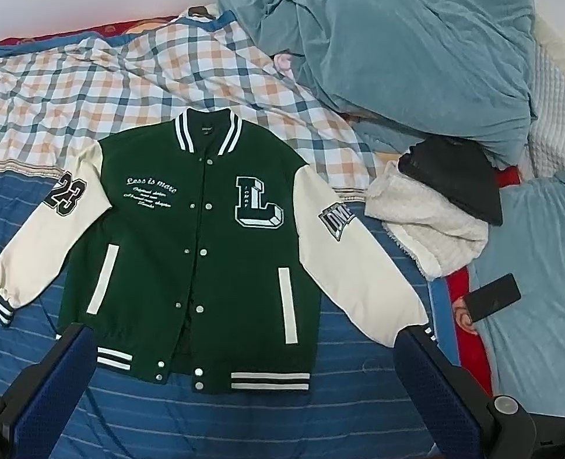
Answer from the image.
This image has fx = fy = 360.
Q1. For this image, determine the depth of the spot at x=129, y=283. Roughly is fine. Answer in a sentence.
A1. Measured from the camera, the spot at x=129, y=283 is 0.65 meters away.

Q2. Locate a phone with one point.
A2. x=493, y=296

Q3. Tell me the distance from the camera to the spot at x=416, y=178. Roughly is fine. Answer in a sentence.
A3. The camera's distance to the spot at x=416, y=178 comes out to 0.76 meters.

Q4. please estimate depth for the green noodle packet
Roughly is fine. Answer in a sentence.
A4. The camera can't see the green noodle packet from here.

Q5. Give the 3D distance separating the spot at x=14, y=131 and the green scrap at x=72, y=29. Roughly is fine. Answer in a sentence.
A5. I can't answer that: there isn't a green scrap in the photo.

